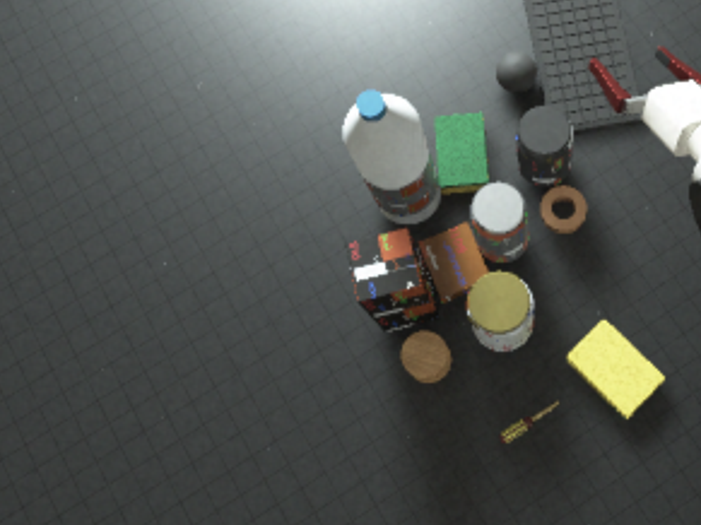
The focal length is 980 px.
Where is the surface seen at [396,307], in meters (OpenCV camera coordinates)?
(0.054, 0.052, 1.155)

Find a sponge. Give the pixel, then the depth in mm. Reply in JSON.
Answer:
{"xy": [461, 152], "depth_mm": 1287}

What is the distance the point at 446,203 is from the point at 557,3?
328 millimetres

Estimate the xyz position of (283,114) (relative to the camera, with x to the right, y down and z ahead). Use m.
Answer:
(-0.093, -0.206, 1.381)

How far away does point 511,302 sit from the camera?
3.708ft

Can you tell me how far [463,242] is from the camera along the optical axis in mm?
1262

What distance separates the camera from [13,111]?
4.776 feet

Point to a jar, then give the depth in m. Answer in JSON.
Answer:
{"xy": [499, 222], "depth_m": 1.136}

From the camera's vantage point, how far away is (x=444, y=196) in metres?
1.310

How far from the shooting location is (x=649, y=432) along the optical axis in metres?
1.189

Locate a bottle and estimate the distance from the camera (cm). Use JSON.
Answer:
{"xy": [393, 157], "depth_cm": 107.9}

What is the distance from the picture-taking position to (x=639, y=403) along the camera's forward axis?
1169mm

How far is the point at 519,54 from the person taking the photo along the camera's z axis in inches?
50.56

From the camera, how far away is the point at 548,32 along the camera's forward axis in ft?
4.333

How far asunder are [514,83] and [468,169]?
0.439ft

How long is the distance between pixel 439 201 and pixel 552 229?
15.7cm

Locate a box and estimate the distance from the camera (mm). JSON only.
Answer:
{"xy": [454, 261], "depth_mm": 1258}
